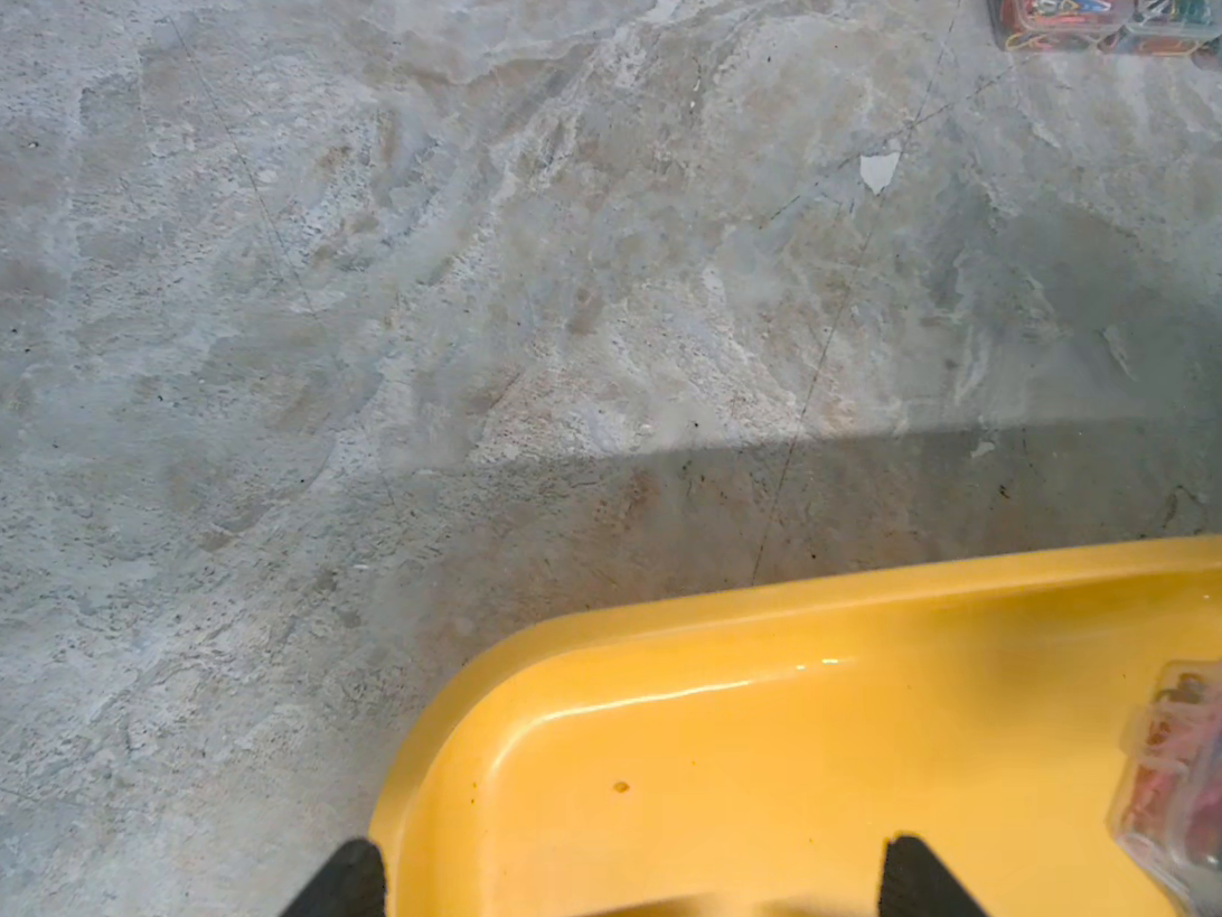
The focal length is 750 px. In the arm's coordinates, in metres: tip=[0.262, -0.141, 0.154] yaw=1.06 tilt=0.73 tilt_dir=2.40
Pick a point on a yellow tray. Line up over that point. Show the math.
Yellow tray: at (669, 764)
Going straight down, the gripper lands at: (539, 732)
Offset right in the picture ≈ 0.041 m
Offset up in the picture ≈ -0.009 m
Picture right, in the arm's axes = (cos(yaw), sin(yaw)) = (cos(1.06), sin(1.06)) = (0.489, 0.872)
Picture up, in the arm's axes = (-sin(yaw), cos(yaw)) = (-0.872, 0.489)
Move = offset right × picture right + offset up × picture up = 0.041 × (0.489, 0.872) + (-0.009) × (-0.872, 0.489) = (0.028, 0.031) m
New position = tip + move = (0.262, -0.141) + (0.028, 0.031) = (0.290, -0.110) m
Length of the move = √(0.028² + 0.031²) = 0.042 m
Lined up already (within 0.02 m)? 0.042 ≥ 0.02, so no
